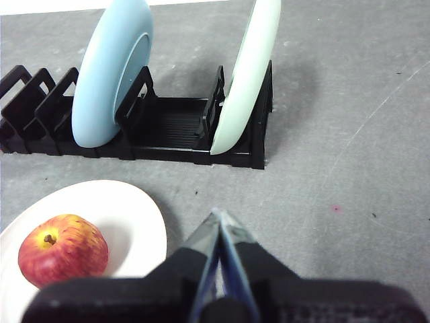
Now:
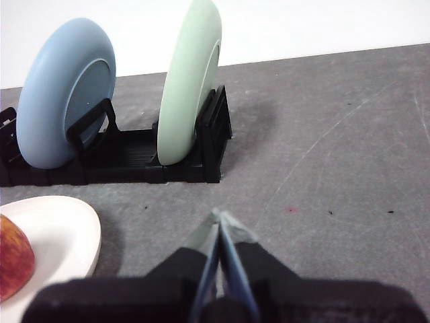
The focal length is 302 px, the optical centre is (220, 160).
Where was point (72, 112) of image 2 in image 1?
[119, 94]
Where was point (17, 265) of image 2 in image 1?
[99, 261]
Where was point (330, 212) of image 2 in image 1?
[374, 215]
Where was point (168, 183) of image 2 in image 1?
[213, 165]
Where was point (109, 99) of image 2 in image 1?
[146, 66]
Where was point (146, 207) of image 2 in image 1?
[196, 192]
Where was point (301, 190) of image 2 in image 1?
[346, 185]
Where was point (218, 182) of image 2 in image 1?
[262, 168]
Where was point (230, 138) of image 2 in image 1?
[271, 111]
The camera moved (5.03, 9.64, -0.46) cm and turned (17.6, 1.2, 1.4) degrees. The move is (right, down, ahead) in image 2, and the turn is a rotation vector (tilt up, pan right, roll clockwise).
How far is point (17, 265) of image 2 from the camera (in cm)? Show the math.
Match in image 1: (99, 261)
Lens distortion: small
Without the rotation = (99, 261) rotated by (-17.6, -1.2, -1.4) degrees = (74, 386)
Parallax in y = 386 - 265 = 121 px
Pixels from centre = 386 - 160 = 226 px
Depth = (focal length * move down - pixels from centre * move ahead) / parallax = (302 * 9.64 - 226 * (-0.46)) / 121 = (2911.28 - (-103.96)) / 121 = 3015.24 / 121 = 24.9 cm
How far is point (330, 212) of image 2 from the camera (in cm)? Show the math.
Match in image 1: (374, 215)
Lens distortion: small
Without the rotation = (374, 215) rotated by (-17.6, -1.2, -1.4) degrees = (385, 314)
Parallax in y = 314 - 212 = 102 px
Pixels from centre = 314 - 160 = 154 px
Depth = (focal length * move down - pixels from centre * move ahead) / parallax = (302 * 9.64 - 154 * (-0.46)) / 102 = (2911.28 - (-70.84)) / 102 = 2982.12 / 102 = 29.2 cm
